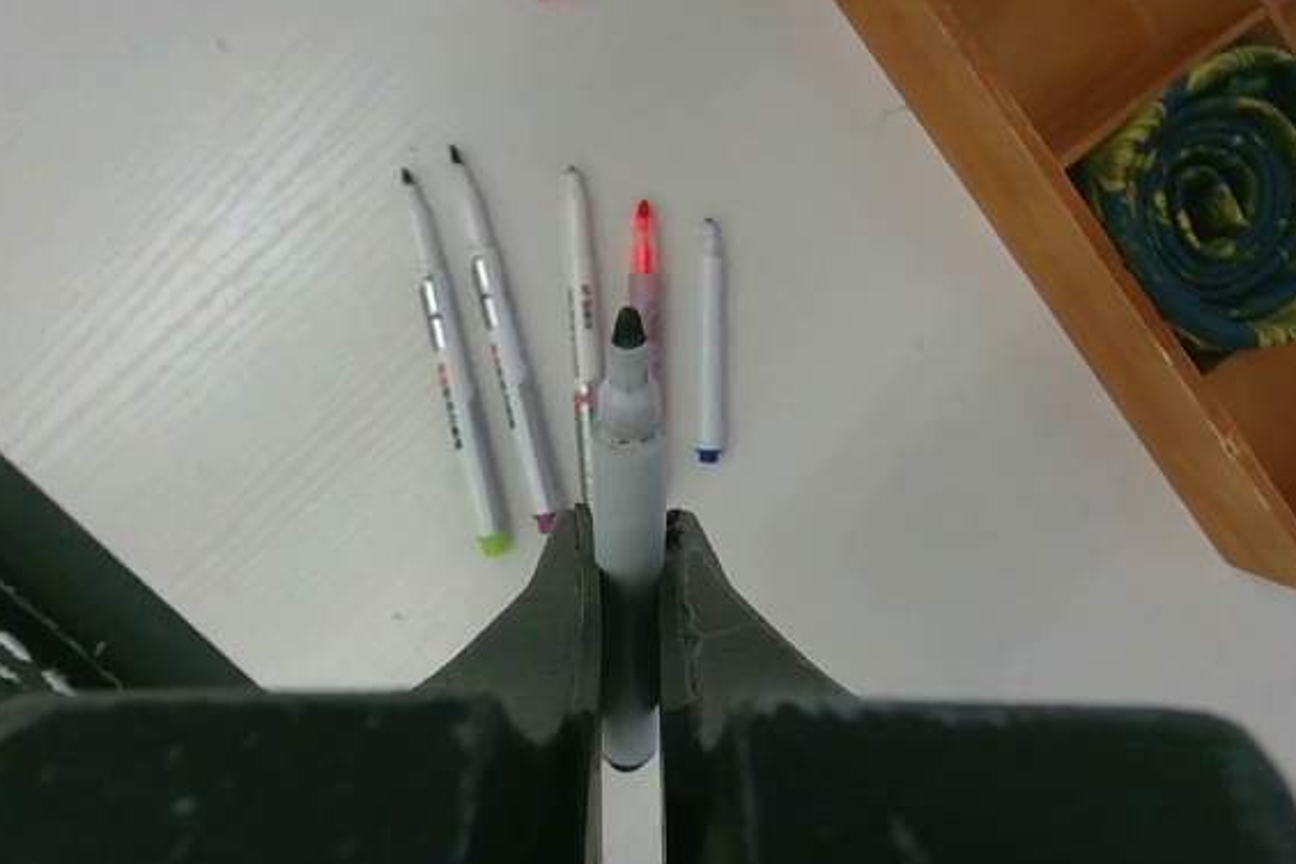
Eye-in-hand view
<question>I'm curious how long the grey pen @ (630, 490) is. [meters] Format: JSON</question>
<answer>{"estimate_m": 0.052}</answer>
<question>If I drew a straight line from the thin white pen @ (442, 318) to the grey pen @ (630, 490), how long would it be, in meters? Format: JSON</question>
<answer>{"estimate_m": 0.211}</answer>
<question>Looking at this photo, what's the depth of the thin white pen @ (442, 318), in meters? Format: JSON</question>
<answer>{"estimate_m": 0.300}</answer>
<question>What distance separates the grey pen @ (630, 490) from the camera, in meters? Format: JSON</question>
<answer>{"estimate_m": 0.105}</answer>
